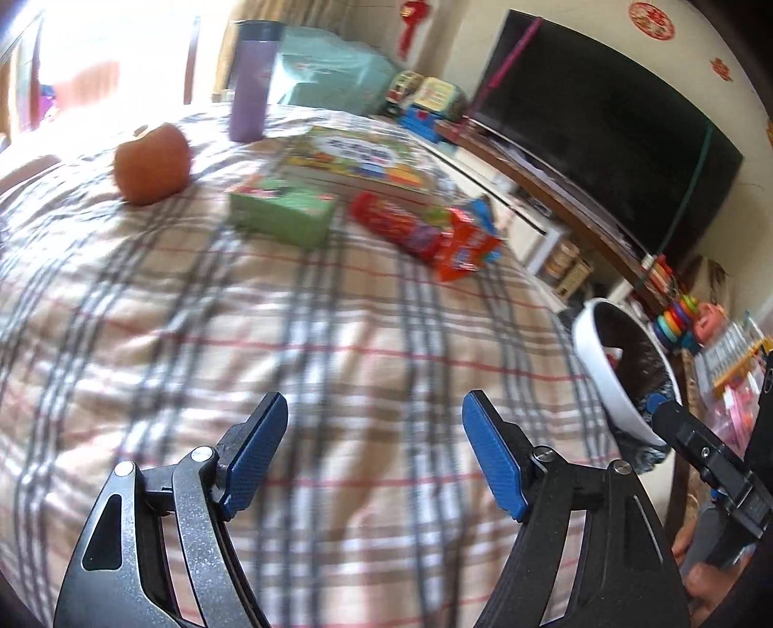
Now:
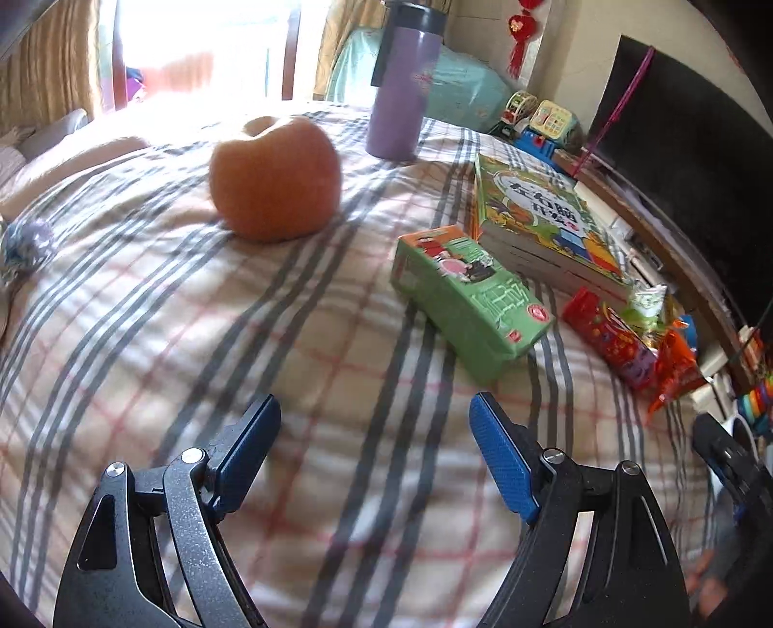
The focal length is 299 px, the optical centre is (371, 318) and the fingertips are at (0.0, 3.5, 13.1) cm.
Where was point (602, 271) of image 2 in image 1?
[394, 184]
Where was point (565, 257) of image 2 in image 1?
[355, 178]
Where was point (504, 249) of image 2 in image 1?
[299, 180]
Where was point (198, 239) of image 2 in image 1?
[107, 208]
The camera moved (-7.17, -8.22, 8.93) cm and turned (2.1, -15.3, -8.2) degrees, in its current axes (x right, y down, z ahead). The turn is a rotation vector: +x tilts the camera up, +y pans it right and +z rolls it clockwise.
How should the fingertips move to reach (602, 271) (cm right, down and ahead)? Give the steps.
Match in image 1: (394, 184)
Lens distortion: too large to triangulate
Depth by eye: about 19.3 cm
Right of the camera: about 19.4 cm
Down from the camera: about -3.9 cm
Offset = (right, down, depth) - fingertips = (19.4, -3.9, 19.3) - (0.0, 3.5, 13.1) = (19.4, -7.4, 6.2) cm
Is that point where the fingertips would close? no
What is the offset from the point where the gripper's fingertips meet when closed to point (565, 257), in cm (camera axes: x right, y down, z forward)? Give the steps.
Match in image 1: (355, 178)
Lens distortion: too large to triangulate
Depth by eye: about 19.2 cm
Right of the camera: about 15.0 cm
Down from the camera: about -4.7 cm
Offset = (right, down, depth) - fingertips = (15.0, -4.7, 19.2) - (0.0, 3.5, 13.1) = (15.0, -8.2, 6.1) cm
Is that point where the fingertips would close? no
